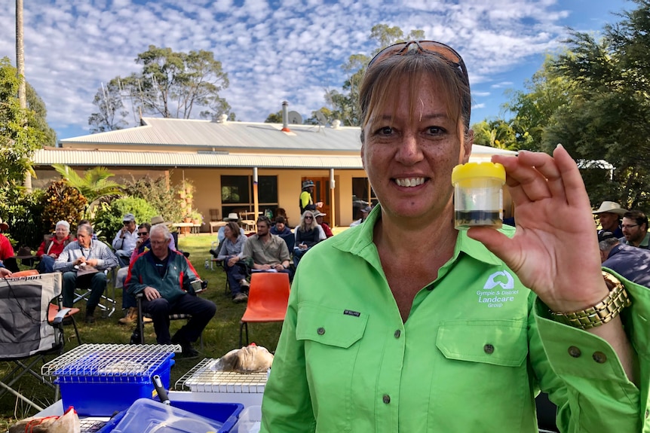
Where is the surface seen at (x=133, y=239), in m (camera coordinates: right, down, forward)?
(-4.39, 0.52, 9.98)

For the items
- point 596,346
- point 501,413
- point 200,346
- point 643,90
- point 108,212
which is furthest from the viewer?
point 108,212

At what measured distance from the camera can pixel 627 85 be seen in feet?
28.0

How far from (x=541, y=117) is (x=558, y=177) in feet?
137

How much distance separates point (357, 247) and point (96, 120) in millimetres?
53407

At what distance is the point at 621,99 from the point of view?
28.1 feet

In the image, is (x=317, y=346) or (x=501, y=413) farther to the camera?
(x=317, y=346)

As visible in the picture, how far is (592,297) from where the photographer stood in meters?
0.92

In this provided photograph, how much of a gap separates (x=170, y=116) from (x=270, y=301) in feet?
127

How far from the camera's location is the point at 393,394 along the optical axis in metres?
1.16

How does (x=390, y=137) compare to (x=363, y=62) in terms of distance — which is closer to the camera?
(x=390, y=137)

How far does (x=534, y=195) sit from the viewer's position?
970mm

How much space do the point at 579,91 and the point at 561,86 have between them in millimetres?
30534

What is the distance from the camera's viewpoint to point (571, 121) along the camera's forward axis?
381 inches

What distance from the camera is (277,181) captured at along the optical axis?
76.3 feet

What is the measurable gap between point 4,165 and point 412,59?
14.8 meters

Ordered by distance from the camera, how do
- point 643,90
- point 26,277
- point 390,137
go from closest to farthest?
point 390,137
point 26,277
point 643,90

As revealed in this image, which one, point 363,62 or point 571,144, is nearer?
point 571,144

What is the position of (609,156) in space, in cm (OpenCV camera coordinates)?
(578, -122, 881)

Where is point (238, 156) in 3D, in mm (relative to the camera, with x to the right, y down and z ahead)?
(-4099, -2864, 20609)

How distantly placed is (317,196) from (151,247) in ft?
58.5

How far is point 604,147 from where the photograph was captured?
9.14 meters

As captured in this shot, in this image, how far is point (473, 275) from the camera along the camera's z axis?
1.24m
